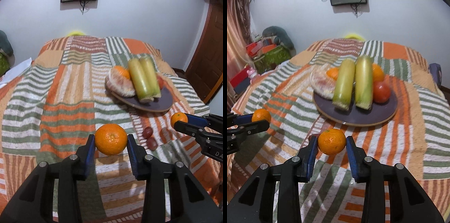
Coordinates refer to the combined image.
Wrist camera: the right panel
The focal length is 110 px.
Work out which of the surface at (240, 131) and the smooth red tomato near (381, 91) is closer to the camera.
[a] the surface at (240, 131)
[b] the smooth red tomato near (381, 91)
a
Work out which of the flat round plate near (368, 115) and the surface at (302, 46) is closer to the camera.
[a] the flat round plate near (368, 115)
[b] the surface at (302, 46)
a
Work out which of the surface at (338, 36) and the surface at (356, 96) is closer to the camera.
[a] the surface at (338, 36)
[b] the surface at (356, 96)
b
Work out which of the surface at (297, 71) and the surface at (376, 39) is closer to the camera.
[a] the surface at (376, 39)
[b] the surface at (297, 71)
b
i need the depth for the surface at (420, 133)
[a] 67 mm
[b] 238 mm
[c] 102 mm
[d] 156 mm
d
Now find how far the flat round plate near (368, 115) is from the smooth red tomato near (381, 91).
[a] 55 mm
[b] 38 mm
a
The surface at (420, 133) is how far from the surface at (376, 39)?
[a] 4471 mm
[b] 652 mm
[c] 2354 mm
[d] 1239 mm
d
